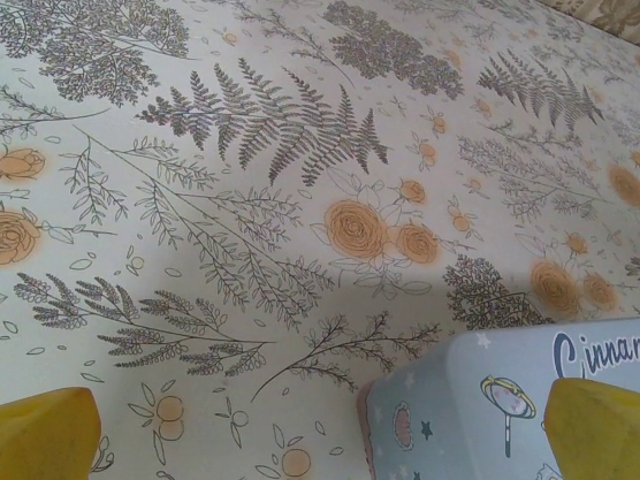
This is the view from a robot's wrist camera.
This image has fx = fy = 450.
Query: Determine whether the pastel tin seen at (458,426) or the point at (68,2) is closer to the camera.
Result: Looks like the pastel tin seen at (458,426).
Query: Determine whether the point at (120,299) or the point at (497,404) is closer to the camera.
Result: Looks like the point at (497,404).
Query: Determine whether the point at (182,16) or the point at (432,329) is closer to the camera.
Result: Looks like the point at (432,329).
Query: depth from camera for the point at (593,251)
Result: Estimated at 0.344 metres.
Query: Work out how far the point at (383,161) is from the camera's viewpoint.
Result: The depth is 0.302 metres.
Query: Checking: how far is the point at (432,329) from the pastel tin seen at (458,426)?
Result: ~0.104 metres
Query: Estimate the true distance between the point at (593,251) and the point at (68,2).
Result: It comes to 0.398 metres.
